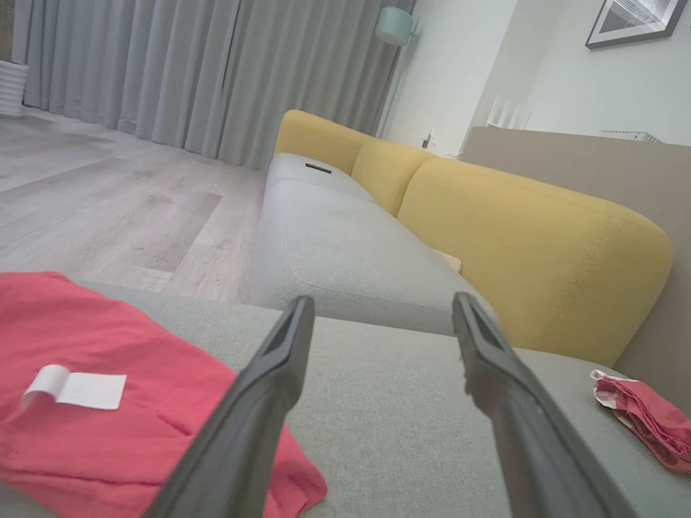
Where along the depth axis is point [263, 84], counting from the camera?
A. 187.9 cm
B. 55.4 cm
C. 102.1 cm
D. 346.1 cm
D. 346.1 cm
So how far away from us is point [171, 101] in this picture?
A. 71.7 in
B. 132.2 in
B. 132.2 in
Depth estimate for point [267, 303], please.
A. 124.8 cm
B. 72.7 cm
B. 72.7 cm
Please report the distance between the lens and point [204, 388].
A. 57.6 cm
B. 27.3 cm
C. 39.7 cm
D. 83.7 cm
B. 27.3 cm
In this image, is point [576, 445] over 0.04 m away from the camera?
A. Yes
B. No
A. Yes
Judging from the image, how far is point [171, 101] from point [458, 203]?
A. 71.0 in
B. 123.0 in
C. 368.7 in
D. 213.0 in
B. 123.0 in
